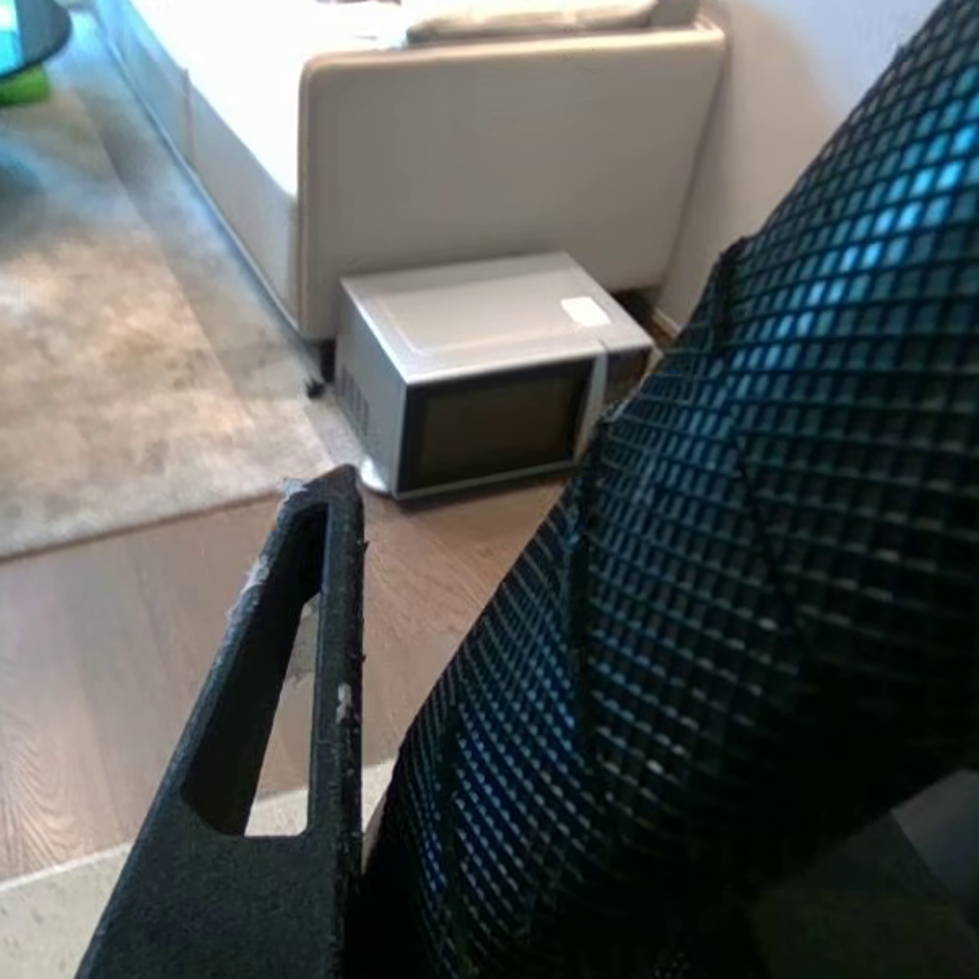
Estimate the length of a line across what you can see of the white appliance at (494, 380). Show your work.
Actual size ≈ 41.1 cm
Edges: (480, 263), (507, 477)
Size in pixels = √((507 − 480)² + (477 − 263)²) = 216 px
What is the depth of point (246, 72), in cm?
229.4
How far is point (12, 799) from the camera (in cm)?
151.1
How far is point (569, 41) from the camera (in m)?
1.801
